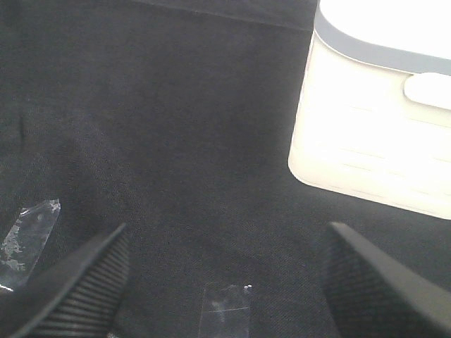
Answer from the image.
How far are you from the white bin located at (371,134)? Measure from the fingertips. 0.251 metres.
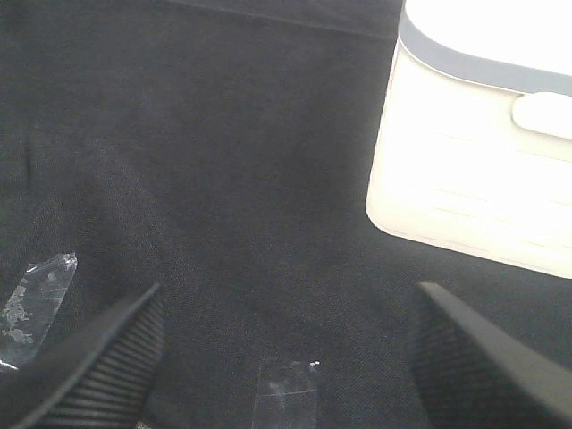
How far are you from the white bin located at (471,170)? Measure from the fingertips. 0.252 metres.
